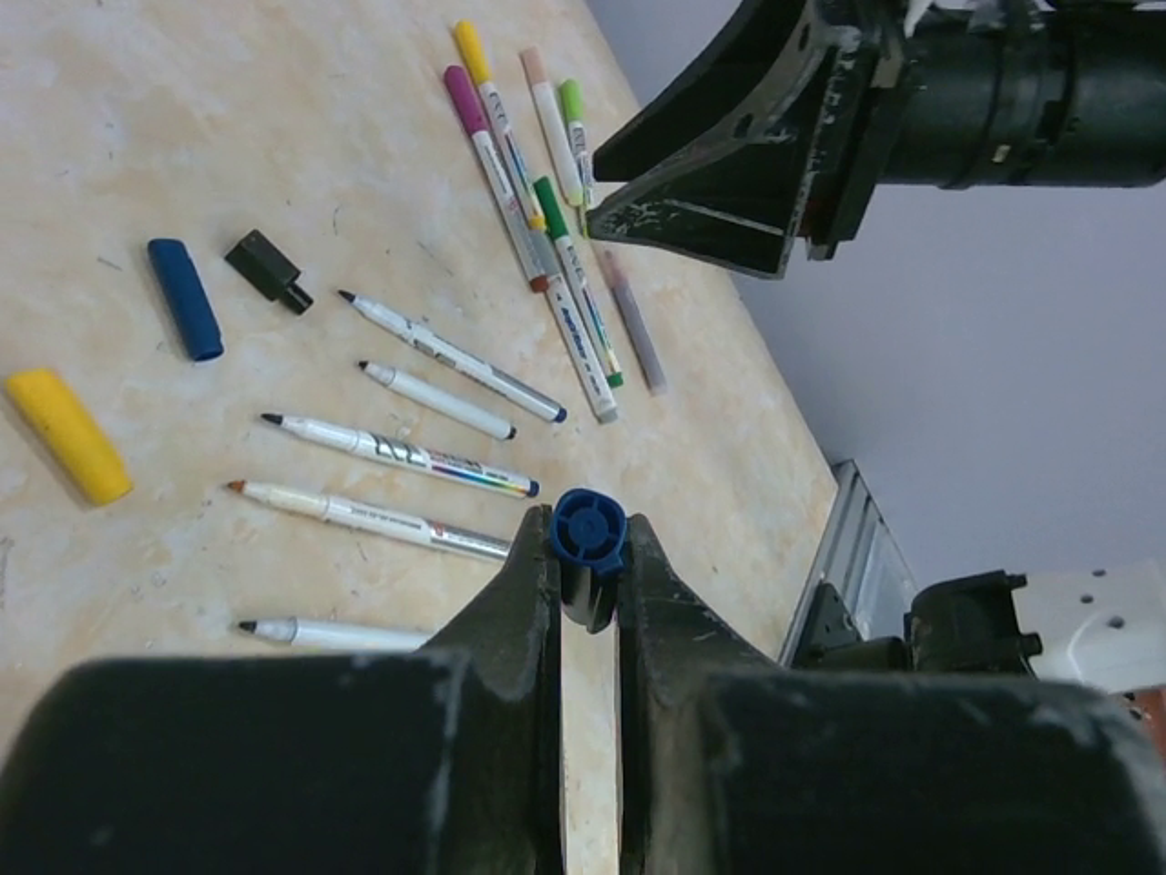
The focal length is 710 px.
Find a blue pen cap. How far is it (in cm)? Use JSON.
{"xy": [172, 263], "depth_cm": 23.9}
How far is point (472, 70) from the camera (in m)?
0.440
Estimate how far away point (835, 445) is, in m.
0.760
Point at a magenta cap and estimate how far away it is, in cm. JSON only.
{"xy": [460, 86], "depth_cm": 41.4}
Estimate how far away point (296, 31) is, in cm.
33.6
